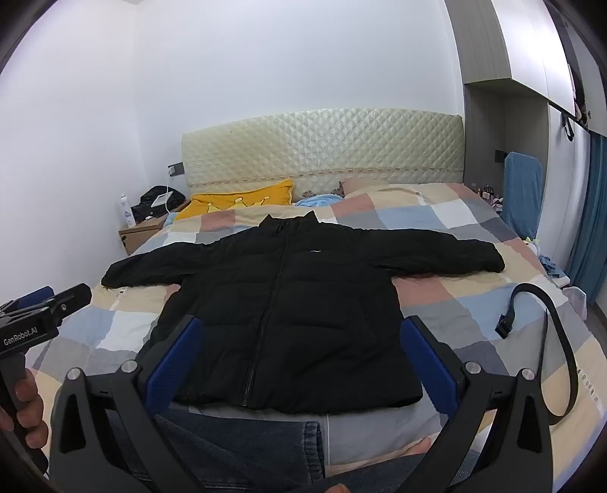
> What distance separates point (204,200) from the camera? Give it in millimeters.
About 1227 millimeters.
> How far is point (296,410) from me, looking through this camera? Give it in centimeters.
About 28.6 centimeters.
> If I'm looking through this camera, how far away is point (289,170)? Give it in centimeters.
About 126.0 centimeters.
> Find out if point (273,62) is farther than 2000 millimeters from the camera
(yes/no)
No.
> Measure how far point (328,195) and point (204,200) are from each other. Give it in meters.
About 0.693 meters.
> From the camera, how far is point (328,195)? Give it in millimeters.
About 1210 millimeters.
